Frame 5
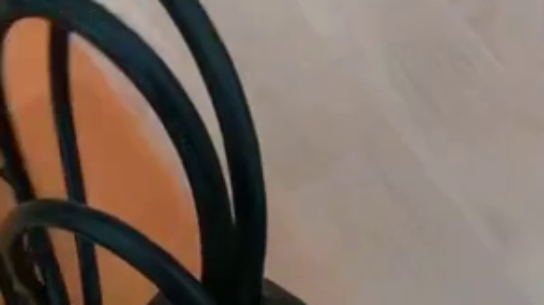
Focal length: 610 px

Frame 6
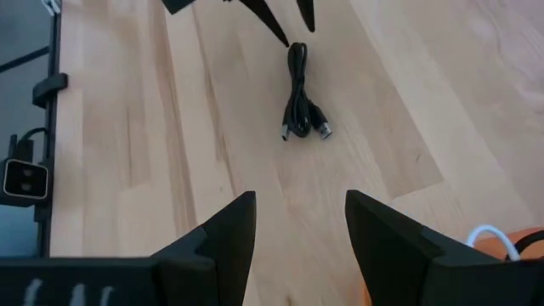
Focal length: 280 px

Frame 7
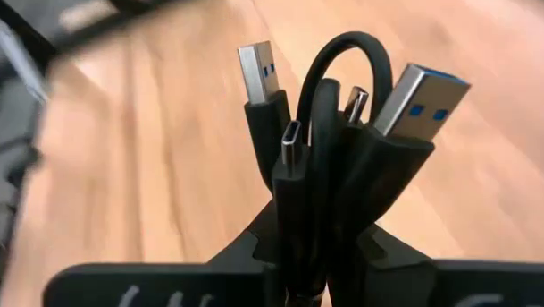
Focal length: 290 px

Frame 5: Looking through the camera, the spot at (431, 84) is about 24 cm away.
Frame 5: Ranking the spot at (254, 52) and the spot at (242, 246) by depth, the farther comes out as the spot at (254, 52).
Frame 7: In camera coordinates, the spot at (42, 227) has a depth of 35 cm.
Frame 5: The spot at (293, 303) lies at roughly 9 cm from the camera.
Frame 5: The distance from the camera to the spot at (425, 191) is 24 cm.
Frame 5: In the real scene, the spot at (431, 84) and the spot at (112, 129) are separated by 12 cm, point to point.
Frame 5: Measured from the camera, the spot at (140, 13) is 23 cm away.
